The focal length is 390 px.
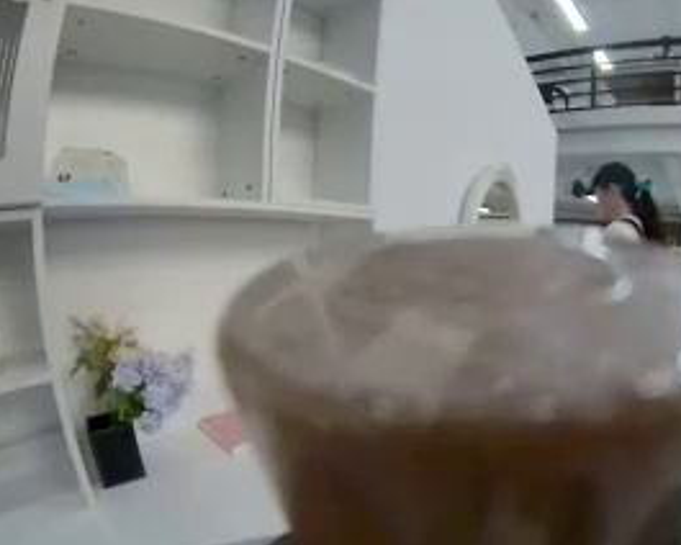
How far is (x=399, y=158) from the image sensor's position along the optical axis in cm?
133.5

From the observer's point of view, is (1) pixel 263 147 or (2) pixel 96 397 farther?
(1) pixel 263 147

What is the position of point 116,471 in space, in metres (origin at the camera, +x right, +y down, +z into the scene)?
(-0.446, 0.352, 0.672)

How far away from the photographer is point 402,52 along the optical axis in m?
1.29

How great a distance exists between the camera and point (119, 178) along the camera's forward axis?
0.89 meters

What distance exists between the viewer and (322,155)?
112.9 centimetres

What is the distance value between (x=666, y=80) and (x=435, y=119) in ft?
11.83

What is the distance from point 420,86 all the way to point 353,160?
552 millimetres

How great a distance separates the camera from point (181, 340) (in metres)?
1.02

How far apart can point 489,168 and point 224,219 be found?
1.27 meters

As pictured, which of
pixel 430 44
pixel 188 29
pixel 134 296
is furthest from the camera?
pixel 430 44

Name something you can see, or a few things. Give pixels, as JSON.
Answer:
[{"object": "clear cap", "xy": [484, 384]}]

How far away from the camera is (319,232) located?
46.44 inches

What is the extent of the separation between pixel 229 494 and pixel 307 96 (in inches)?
38.55

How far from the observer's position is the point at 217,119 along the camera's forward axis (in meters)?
1.01

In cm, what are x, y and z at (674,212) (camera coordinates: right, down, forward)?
(355.0, -83.5, 325.8)

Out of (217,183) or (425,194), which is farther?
(425,194)

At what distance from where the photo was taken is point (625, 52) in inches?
125.14
